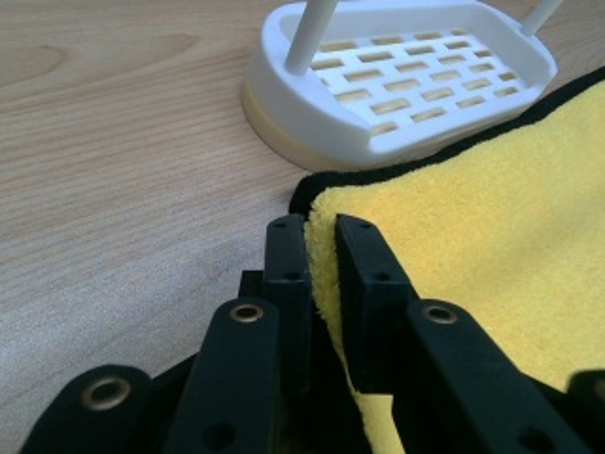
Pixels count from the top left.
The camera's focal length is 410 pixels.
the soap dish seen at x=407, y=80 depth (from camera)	18 centimeters
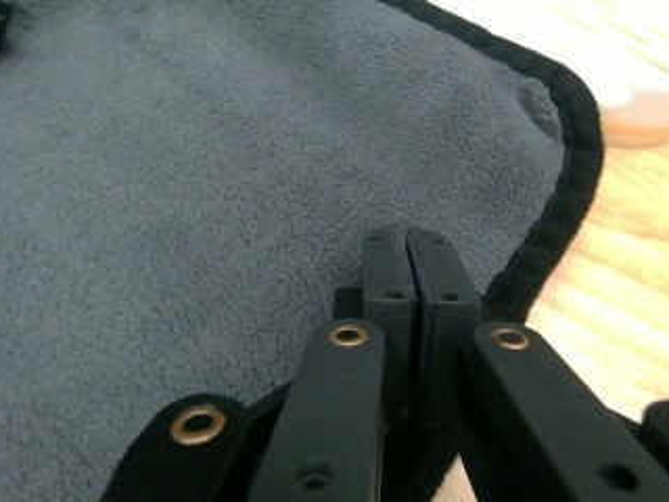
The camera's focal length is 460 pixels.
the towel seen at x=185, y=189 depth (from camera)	11 centimeters
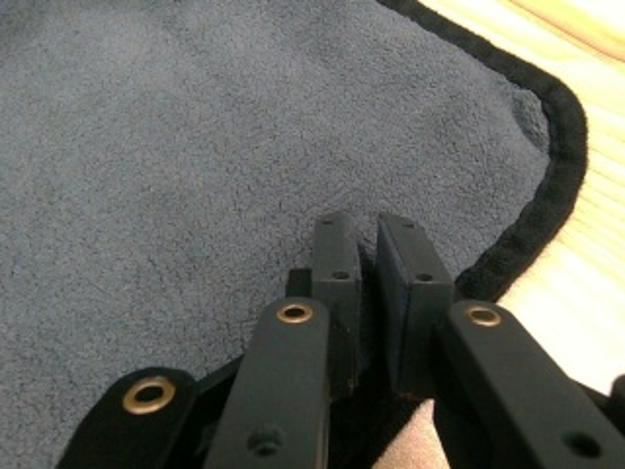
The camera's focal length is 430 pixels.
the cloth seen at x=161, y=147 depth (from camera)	12 centimeters
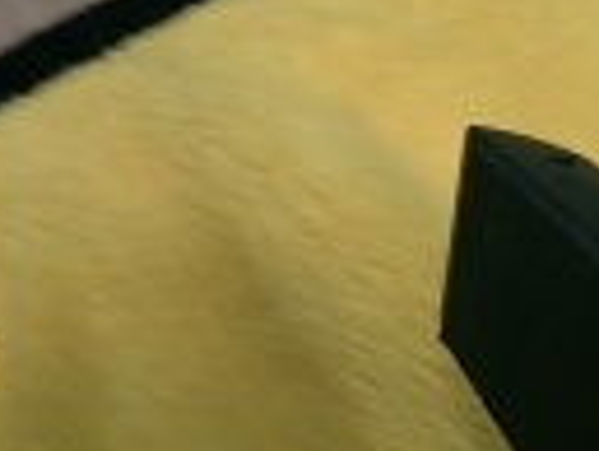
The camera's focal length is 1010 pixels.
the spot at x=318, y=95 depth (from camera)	15 centimeters
